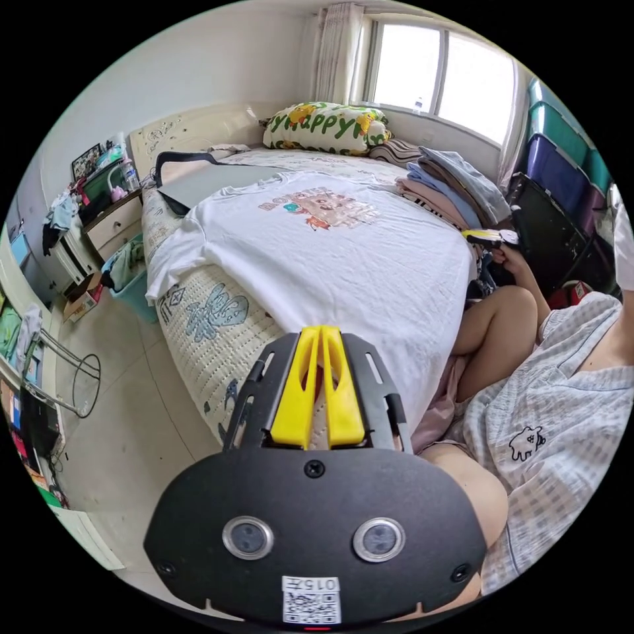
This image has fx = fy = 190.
Comparing how far the surface at column 391, row 346 and the surface at column 195, row 430 are from the camera, the farther is the surface at column 195, row 430.
Between the surface at column 265, row 416 and the surface at column 456, row 385, the greater distance from the camera belongs to the surface at column 456, row 385.
The camera sees the surface at column 273, row 230 at a depth of 31 cm.
The z-distance from the camera to the surface at column 371, row 227 is 33 cm.
The surface at column 456, row 385 lies at a distance from the surface at column 467, row 325 of about 18 cm.
The surface at column 467, row 325 sits 45 cm from the camera.
